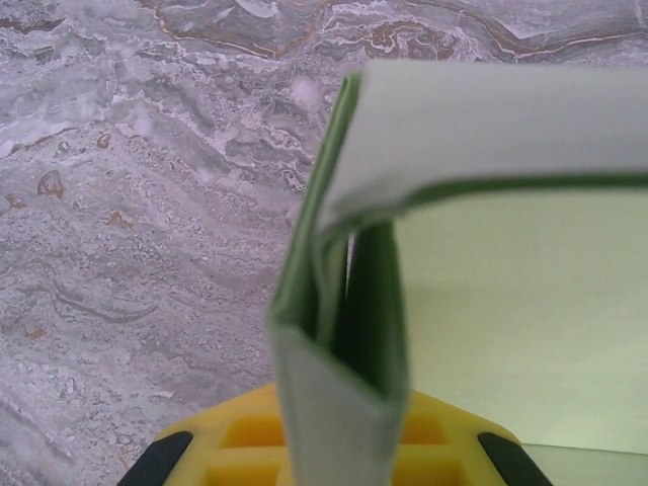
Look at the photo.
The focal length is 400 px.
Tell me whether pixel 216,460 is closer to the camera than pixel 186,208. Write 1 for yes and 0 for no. 1
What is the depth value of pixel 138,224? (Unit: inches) 7.7 in
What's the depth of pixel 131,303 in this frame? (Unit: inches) 7.3 in
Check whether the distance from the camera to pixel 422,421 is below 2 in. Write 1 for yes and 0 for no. 0
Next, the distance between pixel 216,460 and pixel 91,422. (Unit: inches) 5.8 in
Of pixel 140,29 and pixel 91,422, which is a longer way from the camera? Pixel 140,29
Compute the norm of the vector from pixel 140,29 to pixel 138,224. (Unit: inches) 4.9 in
